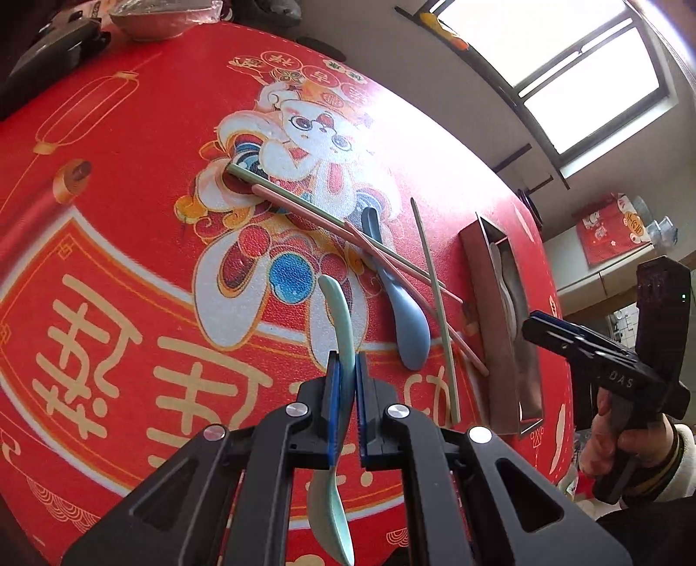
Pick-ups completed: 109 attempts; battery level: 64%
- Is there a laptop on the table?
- No, there isn't.
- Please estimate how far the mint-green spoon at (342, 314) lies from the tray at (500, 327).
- 229 mm.
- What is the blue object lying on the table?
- A spoon.
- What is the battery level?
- The battery level is 64%.
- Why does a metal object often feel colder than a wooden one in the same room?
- Metal conducts heat away from your hand faster than wood does.
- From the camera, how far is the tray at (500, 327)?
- 264 mm.
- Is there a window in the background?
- Yes, there is.
